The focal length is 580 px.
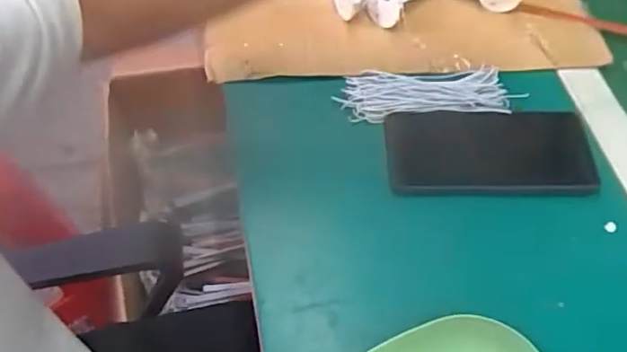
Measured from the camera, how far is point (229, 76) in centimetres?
50.5

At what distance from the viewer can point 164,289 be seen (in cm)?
63.3

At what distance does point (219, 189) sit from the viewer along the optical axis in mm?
1121

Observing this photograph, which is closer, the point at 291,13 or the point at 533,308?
the point at 533,308

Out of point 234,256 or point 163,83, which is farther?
point 163,83

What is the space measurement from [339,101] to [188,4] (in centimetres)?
15.3

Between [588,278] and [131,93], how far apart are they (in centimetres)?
91.8

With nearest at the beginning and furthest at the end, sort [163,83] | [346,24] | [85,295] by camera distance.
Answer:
[346,24], [85,295], [163,83]

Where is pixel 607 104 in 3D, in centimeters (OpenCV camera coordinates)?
(25.9, -6.3, 50.8)

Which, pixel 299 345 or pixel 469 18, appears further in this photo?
pixel 469 18

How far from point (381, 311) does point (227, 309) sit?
301 mm

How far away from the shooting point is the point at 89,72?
39.66 inches

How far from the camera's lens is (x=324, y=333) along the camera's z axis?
391mm

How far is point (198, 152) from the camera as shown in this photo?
113.1 centimetres

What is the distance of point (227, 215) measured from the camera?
110.9cm

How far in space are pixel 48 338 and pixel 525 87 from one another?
1.491 feet

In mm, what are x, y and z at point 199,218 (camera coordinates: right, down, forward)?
(-219, 82, 1111)

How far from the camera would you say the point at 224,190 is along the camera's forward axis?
3.668 ft

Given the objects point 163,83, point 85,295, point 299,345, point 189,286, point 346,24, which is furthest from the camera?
point 163,83

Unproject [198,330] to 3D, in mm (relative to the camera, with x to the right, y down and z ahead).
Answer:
(-129, 175, 650)

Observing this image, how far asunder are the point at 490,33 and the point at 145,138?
762 millimetres

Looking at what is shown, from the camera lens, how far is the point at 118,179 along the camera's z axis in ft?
3.675

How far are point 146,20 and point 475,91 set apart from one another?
278 mm
